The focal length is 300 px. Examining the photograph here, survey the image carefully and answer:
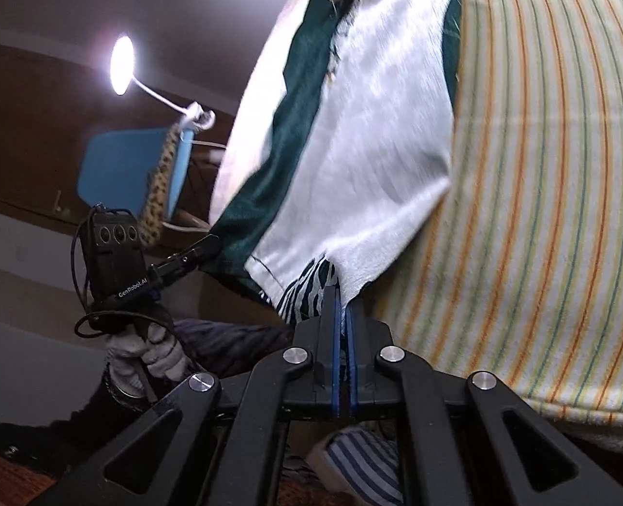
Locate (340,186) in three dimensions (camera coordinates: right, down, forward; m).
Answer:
(0.016, -0.037, 0.162)

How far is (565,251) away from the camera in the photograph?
0.085m

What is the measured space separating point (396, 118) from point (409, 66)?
32mm

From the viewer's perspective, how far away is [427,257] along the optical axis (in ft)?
0.465

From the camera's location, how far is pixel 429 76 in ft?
0.394

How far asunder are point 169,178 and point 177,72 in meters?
0.996

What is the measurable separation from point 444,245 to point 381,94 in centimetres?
8.9

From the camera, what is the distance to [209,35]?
2.861 ft

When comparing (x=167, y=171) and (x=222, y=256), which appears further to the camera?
(x=167, y=171)

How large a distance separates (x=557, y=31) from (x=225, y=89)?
1636mm

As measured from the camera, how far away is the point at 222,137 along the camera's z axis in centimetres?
166.4

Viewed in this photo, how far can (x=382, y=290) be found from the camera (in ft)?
0.543

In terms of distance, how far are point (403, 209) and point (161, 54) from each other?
1513 millimetres

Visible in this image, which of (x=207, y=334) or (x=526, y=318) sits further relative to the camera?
(x=207, y=334)

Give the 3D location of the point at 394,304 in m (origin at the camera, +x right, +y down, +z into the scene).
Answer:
(0.045, 0.029, 0.158)

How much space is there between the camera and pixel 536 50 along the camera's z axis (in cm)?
8.9

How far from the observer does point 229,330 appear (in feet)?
1.602

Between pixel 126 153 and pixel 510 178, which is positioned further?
pixel 126 153

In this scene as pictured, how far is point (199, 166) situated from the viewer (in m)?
0.849

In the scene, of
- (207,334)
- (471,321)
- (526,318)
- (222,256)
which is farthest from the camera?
(207,334)

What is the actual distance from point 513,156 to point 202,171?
0.910 m

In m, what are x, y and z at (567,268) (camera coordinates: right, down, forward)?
(0.097, 0.009, 0.083)

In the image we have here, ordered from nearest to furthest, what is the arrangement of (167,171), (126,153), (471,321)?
(471,321), (167,171), (126,153)
